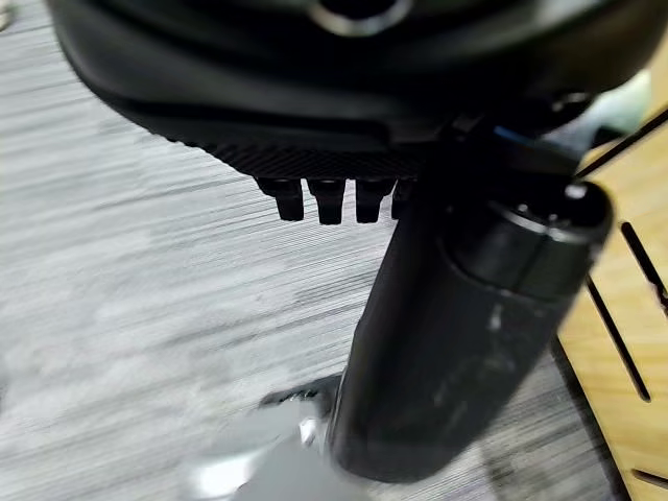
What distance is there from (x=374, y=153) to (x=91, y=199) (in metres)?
0.772

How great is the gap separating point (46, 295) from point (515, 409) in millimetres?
892

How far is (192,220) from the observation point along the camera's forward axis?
638 millimetres

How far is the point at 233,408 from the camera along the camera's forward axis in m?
0.542

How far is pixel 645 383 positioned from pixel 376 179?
0.542 m

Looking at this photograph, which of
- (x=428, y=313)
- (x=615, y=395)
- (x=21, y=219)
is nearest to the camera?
(x=428, y=313)

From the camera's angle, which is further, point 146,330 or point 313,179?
point 146,330

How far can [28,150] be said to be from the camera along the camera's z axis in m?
0.648

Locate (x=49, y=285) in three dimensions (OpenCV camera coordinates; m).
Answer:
(-0.549, 0.036, 0.572)

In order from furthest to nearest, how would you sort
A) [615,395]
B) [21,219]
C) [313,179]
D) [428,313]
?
[21,219] > [615,395] > [313,179] > [428,313]

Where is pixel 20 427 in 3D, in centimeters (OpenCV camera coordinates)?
(-54.1, 26.4, 50.4)

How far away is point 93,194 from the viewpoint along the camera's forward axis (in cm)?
63.4

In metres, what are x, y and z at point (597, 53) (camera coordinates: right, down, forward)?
(0.032, -0.028, 0.041)

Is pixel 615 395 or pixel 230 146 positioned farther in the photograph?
pixel 615 395

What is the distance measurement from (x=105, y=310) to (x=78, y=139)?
0.389 m

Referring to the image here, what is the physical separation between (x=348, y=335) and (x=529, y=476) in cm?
41.5

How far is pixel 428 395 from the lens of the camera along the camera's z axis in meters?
0.068

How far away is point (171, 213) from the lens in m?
0.638

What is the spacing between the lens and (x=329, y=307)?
61.2 centimetres

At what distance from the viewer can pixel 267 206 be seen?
0.664 meters

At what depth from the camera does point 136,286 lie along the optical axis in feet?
1.927

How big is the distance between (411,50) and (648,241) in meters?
0.460
